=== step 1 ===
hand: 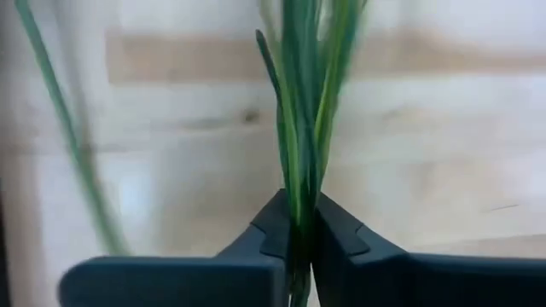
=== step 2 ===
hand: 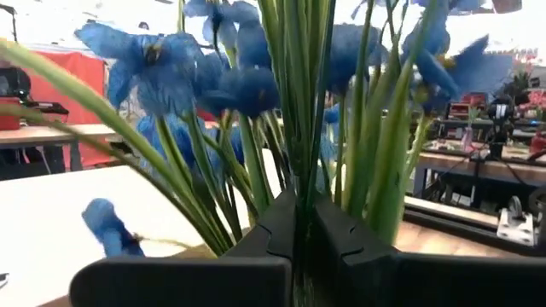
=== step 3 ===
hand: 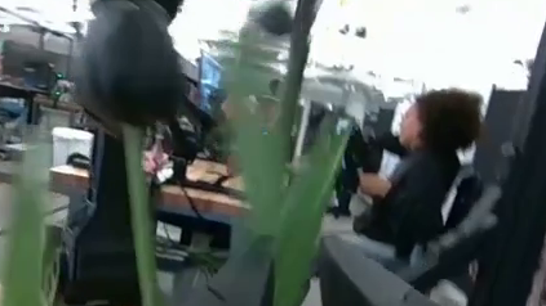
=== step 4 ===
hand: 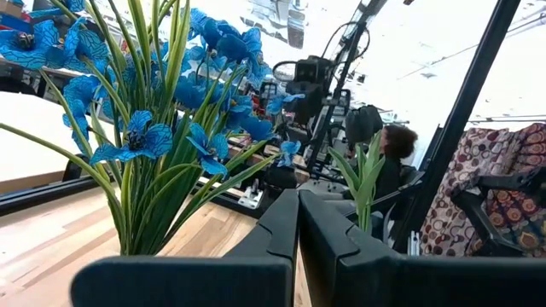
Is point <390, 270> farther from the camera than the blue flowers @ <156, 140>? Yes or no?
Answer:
no
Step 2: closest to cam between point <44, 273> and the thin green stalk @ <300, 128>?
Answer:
the thin green stalk @ <300, 128>
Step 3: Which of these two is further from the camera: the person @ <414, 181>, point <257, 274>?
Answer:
the person @ <414, 181>
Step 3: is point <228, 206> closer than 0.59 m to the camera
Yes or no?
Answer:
no
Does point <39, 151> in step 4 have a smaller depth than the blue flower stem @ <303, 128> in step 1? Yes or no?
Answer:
no
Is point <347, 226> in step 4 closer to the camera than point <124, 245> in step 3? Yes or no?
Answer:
yes
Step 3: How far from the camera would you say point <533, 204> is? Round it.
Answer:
0.34 m
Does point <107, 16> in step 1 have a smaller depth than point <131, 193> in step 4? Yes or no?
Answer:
yes
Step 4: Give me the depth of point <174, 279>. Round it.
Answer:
0.03 m
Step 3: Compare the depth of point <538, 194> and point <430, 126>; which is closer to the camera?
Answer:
point <538, 194>
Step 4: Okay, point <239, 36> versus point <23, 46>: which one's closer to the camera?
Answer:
point <23, 46>
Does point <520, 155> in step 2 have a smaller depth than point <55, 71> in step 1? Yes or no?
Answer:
no
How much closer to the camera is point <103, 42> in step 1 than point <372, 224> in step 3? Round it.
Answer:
1.69 m
